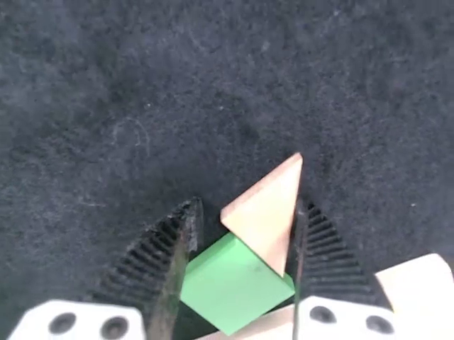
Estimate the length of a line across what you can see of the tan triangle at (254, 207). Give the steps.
Physical span ≈ 2.4 cm
Edge pixels: (229, 203), (293, 215)
Apparent span = sqrt((293 - 229)^2 + (215 - 203)^2) = 65 px
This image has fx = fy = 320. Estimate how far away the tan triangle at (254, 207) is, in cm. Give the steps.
Distance from the camera = focal length * physical span / apparent span = 320 * 2.4 / 65 = 11.8 cm
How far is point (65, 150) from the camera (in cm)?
11.3
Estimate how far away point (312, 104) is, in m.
0.107
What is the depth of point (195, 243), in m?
0.121
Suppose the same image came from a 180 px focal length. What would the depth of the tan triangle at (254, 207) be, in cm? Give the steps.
Distance from the camera = focal length * physical span / apparent span = 180 * 2.4 / 65 = 6.6 cm
